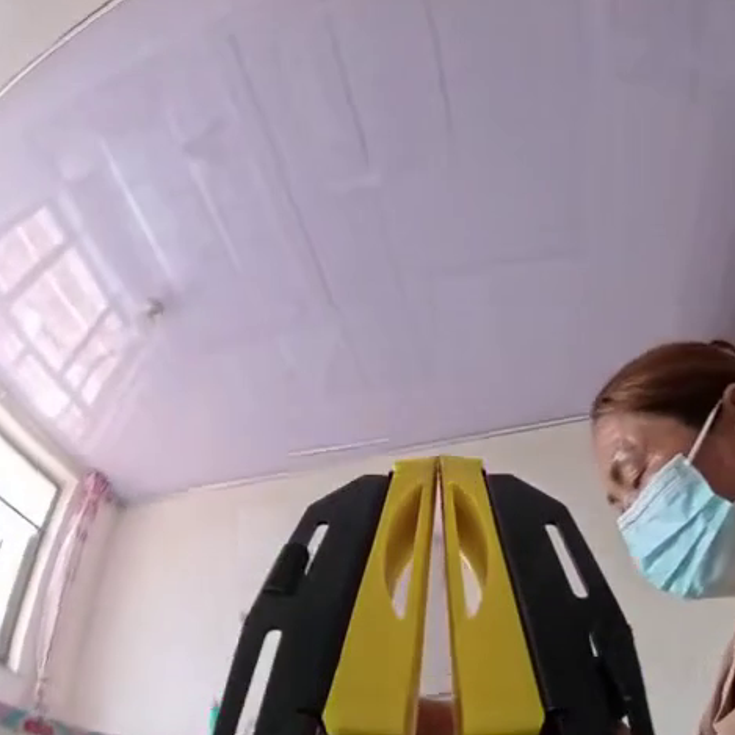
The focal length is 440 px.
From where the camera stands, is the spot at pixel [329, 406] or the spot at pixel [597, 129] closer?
The spot at pixel [597, 129]
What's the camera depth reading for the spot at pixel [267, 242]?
2.85 meters
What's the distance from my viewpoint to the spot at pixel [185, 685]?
2.85 meters
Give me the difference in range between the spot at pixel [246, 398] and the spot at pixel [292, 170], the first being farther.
1.13 meters
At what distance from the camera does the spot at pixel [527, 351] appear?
3.24 meters
